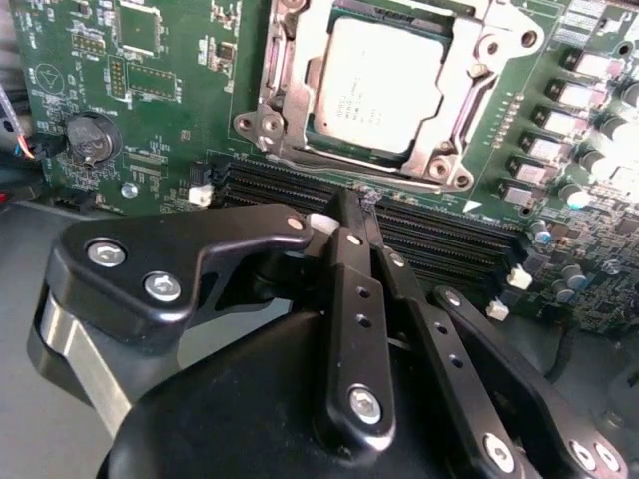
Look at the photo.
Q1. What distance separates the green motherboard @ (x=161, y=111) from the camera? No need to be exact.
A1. Approximately 7 in

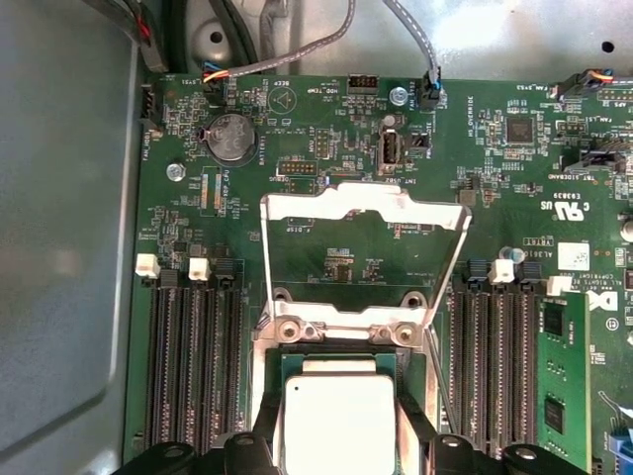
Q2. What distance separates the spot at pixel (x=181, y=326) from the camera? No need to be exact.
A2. Approximately 6 in

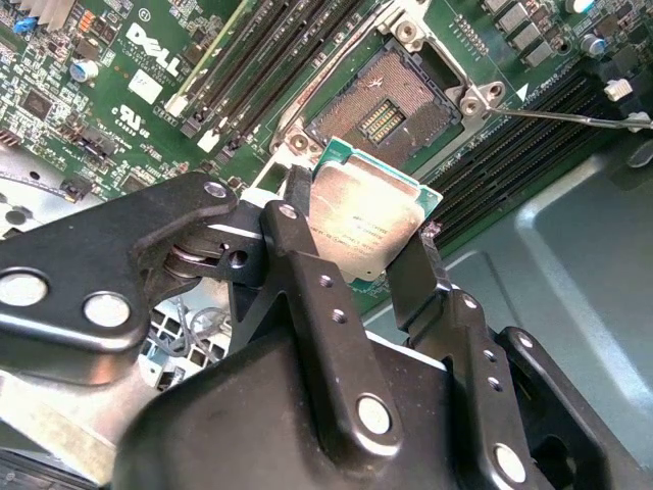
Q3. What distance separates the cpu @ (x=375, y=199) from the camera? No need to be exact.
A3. Approximately 5 in

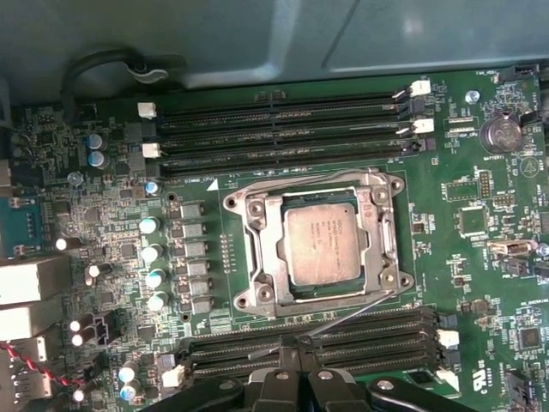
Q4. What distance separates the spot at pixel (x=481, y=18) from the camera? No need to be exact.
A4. Approximately 6 in

